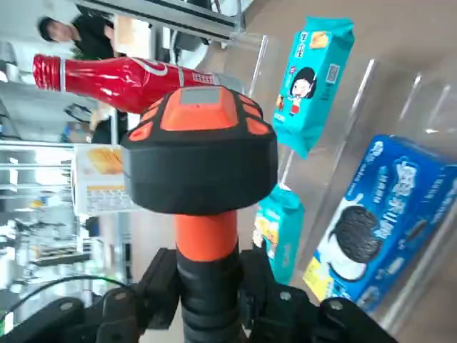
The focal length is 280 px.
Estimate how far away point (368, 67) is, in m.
0.325
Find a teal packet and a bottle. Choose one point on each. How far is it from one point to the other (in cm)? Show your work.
Teal packet: at (321, 48), depth: about 23.3 cm
Bottle: at (129, 83), depth: about 24.1 cm
Difference in the image plane: about 16.8 cm
Depth difference = 24.1 - 23.3 = 0.8 cm
Straight-line distance = sqrt(difference in the image plane^2 + depth difference^2) = sqrt(16.8^2 + 0.8^2) = 16.8 cm
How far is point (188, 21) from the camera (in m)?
0.537
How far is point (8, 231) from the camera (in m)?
2.261
